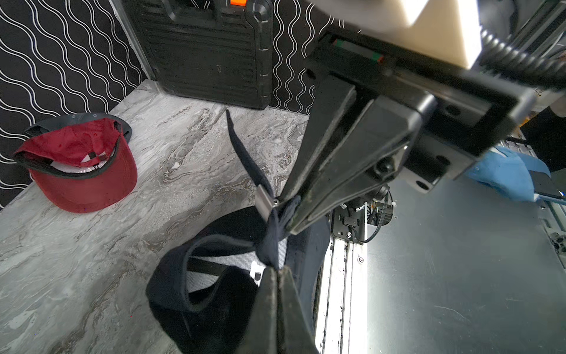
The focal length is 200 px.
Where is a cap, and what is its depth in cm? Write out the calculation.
Position in the image: (91, 144)
Opposite edges: (62, 128), (93, 211)
Size in the image = √((93 − 62)² + (211 − 128)²) = 89 px
Actual size ≈ 21.7 cm
Distance from the camera = focal length × actual size ÷ size in the image = 200 × 21.7 ÷ 89 = 48.8 cm
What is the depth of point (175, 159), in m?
0.54
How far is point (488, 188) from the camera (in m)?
0.53
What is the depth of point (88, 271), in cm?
38.4
